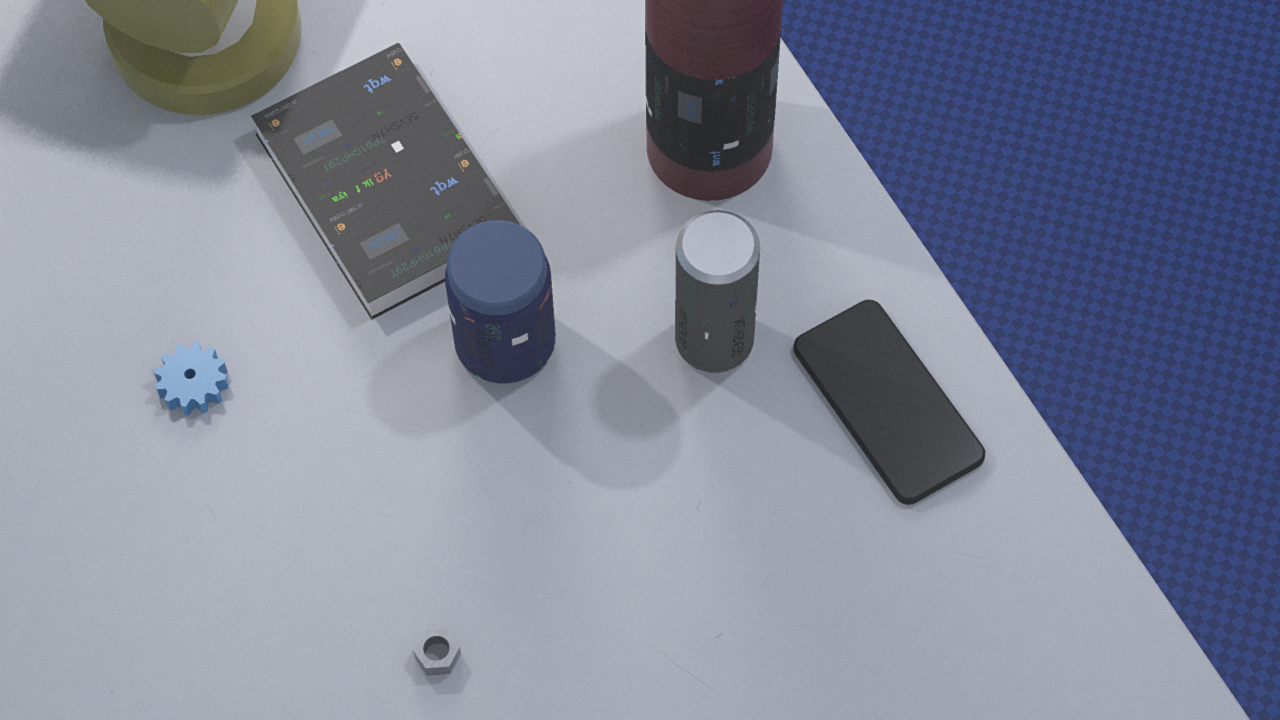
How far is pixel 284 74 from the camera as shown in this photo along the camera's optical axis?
1924mm

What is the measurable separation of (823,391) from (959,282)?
1093mm

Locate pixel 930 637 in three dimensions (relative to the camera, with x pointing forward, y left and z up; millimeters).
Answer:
(1737, -185, -177)

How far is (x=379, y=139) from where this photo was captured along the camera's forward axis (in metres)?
1.876

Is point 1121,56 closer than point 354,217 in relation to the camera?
No

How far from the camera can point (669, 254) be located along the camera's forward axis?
1.863 meters

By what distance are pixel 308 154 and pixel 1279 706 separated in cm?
125.8

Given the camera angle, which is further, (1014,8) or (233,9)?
(1014,8)

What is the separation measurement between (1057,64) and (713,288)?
54.24 inches

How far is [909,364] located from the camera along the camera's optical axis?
5.954 feet

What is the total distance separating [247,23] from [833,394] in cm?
48.6

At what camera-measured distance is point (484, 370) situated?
5.908 feet

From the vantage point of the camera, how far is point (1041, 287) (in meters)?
2.872

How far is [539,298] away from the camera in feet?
5.715

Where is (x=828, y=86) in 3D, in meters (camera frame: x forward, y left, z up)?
(2.985, -0.206, 0.299)

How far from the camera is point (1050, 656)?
173.1 cm

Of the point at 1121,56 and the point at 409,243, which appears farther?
the point at 1121,56
